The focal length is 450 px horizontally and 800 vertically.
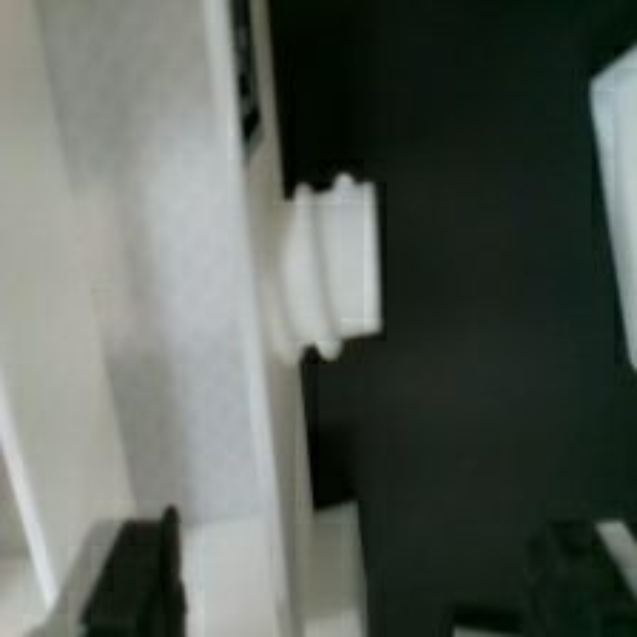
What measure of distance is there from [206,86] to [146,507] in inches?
3.21

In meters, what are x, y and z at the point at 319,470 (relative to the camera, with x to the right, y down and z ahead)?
(-0.001, 0.029, 0.146)

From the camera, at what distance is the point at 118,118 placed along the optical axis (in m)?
0.124

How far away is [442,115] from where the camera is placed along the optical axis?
0.119 metres

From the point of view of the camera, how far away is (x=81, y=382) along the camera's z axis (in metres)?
0.127

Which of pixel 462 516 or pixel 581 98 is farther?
pixel 462 516

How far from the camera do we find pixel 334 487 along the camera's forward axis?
5.77 inches

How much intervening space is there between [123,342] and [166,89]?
0.046m

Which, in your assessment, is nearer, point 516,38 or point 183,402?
point 516,38

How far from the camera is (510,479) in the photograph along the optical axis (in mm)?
144

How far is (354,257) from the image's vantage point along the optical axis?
0.102 meters

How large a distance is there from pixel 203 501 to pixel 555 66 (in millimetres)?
127

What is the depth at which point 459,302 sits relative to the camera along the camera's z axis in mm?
131

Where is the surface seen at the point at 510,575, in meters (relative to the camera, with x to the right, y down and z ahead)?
(0.063, 0.050, 0.153)

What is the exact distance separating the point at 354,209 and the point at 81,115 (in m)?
0.078

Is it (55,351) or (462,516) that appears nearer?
(55,351)

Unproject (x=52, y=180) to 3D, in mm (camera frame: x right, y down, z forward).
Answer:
(-72, -20, 121)

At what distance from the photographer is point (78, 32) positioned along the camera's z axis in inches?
4.68

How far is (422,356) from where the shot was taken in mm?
135

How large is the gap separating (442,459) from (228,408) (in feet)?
0.224
